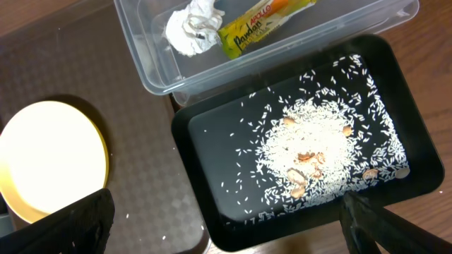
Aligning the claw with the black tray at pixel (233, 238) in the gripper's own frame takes 1.2 cm to the right and 18.6 cm down.
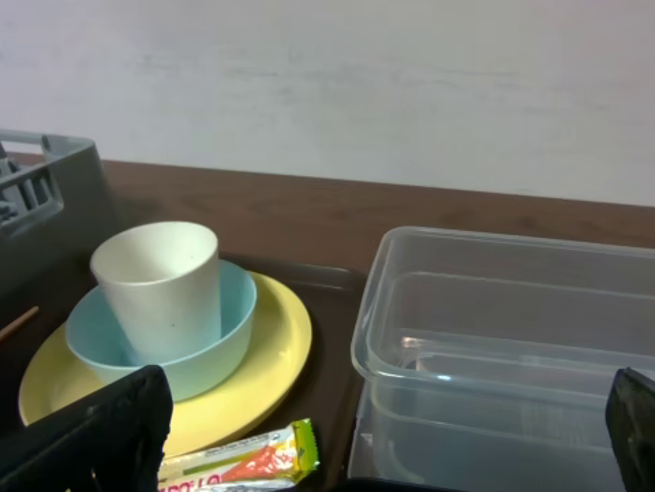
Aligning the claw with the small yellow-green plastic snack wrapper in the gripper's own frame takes 6.5 cm to the left and 13.7 cm down.
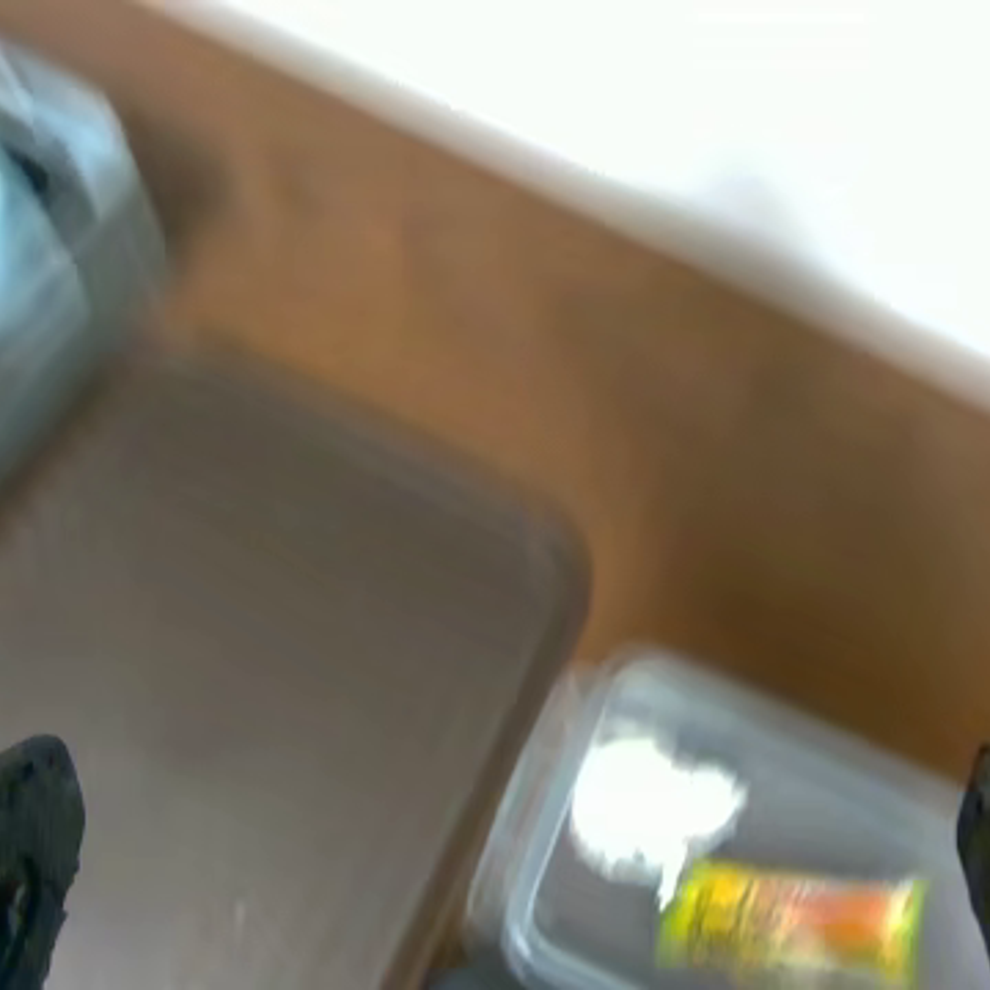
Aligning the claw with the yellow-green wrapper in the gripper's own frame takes 11.9 cm to the right and 29.9 cm down.
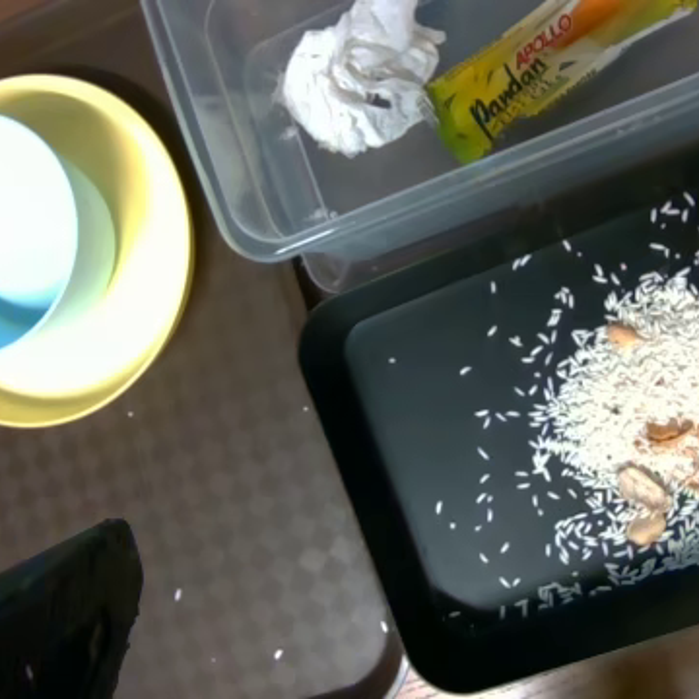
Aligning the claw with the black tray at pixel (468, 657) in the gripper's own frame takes 1.2 cm to the right and 18.6 cm down.
